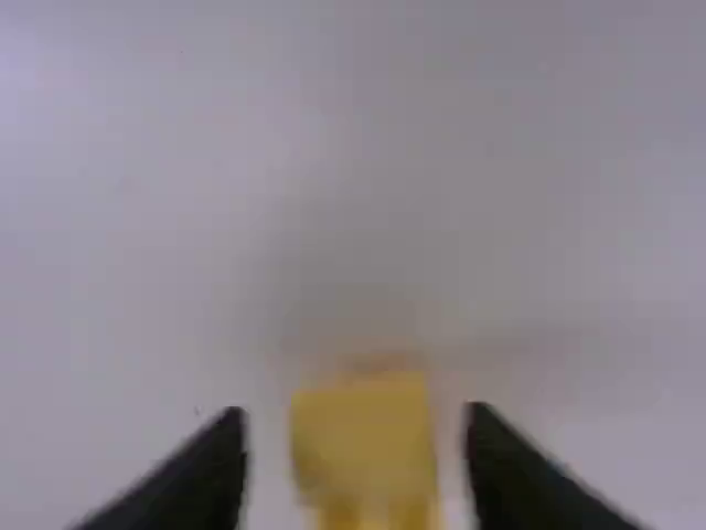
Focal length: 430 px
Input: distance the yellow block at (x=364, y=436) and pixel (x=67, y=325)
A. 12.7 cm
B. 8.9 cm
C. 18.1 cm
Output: B.
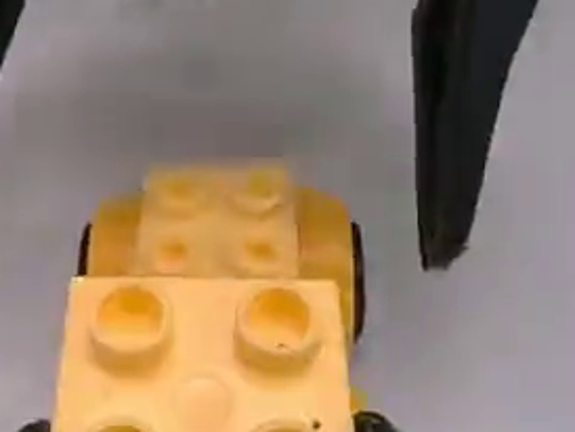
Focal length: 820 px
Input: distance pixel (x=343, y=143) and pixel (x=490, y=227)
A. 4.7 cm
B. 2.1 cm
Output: A.
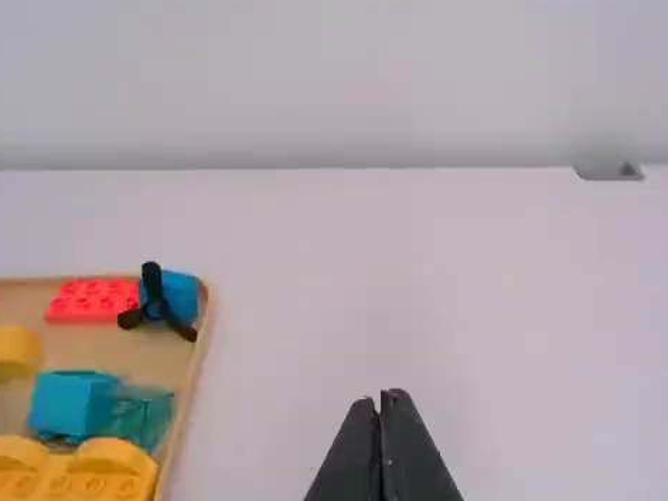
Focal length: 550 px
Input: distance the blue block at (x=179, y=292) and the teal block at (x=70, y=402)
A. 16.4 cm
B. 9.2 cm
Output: B.
